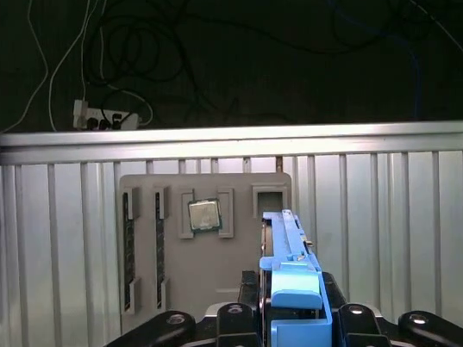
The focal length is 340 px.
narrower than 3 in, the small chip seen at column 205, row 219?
Yes.
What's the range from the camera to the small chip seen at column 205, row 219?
Roughly 0.402 m.
